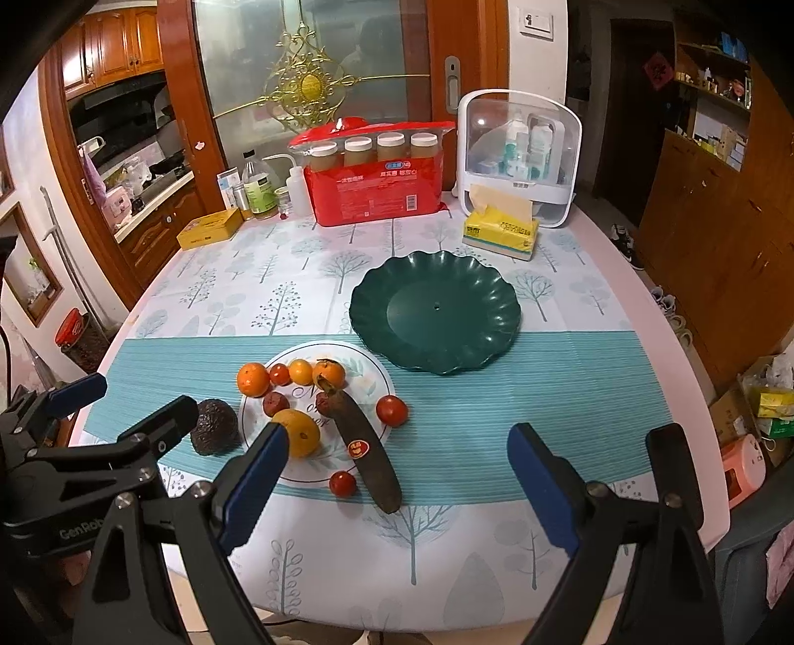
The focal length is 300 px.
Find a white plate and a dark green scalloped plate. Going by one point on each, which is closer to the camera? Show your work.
White plate: pixel (367, 379), depth ≈ 37.2 cm
Dark green scalloped plate: pixel (442, 312), depth ≈ 42.9 cm
Depths: 37.2 < 42.9
Closer to the camera: white plate
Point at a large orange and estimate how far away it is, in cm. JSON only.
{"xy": [252, 377], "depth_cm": 34.4}
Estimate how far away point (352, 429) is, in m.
0.296
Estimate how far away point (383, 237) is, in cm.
58.6
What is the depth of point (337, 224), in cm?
62.7
